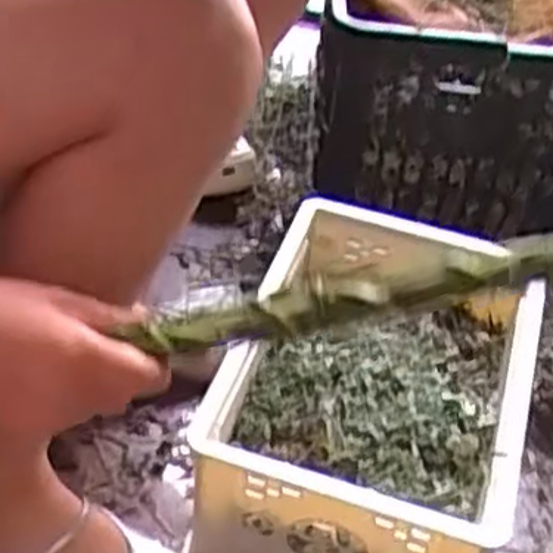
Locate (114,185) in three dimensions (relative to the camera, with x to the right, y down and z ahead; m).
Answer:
(-0.095, -0.053, 0.574)

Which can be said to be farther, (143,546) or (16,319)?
(143,546)

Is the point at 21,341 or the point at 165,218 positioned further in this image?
the point at 165,218

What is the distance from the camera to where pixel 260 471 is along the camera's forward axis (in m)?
0.716

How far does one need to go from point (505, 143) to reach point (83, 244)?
2.151ft

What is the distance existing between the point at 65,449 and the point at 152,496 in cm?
8.9

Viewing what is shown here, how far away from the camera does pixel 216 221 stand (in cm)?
121.1

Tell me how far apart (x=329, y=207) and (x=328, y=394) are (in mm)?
215

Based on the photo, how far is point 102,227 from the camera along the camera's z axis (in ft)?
1.974

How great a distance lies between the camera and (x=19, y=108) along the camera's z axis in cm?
55.0

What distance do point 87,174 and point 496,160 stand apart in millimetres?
691

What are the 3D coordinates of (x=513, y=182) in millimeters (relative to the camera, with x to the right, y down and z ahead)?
(280, -112, 1180)

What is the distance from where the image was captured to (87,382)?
481mm

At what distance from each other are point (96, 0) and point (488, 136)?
697 mm

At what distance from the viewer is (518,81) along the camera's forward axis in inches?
42.04

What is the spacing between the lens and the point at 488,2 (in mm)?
1151

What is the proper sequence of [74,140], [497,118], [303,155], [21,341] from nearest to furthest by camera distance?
[21,341]
[74,140]
[497,118]
[303,155]

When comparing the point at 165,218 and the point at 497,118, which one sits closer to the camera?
the point at 165,218

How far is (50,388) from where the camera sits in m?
0.479

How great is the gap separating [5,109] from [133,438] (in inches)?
17.42

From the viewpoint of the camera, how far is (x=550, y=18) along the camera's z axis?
1107 mm

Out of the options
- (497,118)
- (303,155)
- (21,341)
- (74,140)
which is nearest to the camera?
(21,341)

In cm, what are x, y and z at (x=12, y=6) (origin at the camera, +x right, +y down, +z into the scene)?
(-14.0, -14.3, 52.0)
